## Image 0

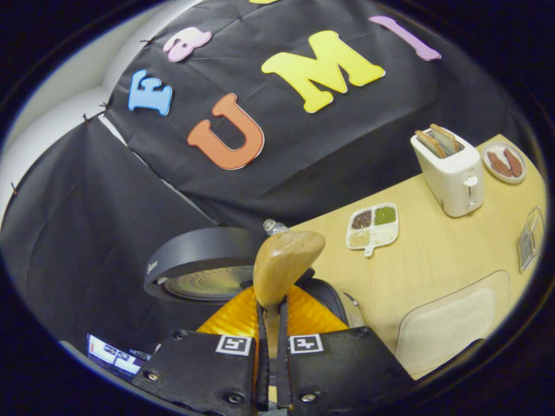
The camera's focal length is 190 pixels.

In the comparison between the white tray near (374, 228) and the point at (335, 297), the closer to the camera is the point at (335, 297).
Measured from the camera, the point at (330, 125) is 0.583 meters away.
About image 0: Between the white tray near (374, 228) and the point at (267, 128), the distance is 0.541 meters.
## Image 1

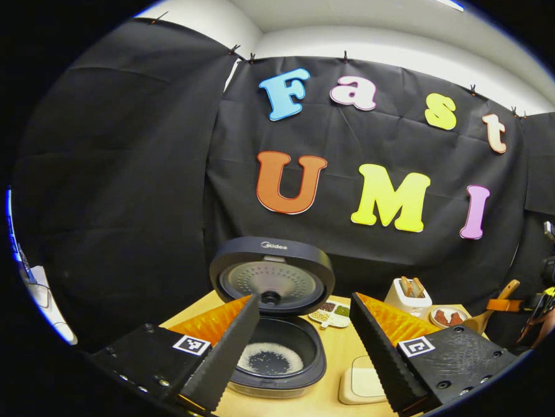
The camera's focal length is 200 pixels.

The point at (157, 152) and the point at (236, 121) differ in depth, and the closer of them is the point at (157, 152).
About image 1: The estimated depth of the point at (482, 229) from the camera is 0.553 meters.
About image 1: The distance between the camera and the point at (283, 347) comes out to 0.389 meters.
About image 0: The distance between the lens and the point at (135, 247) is 0.727 meters.
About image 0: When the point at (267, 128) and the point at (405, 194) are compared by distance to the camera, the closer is the point at (405, 194).
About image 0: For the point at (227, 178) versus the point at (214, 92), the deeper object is the point at (227, 178).
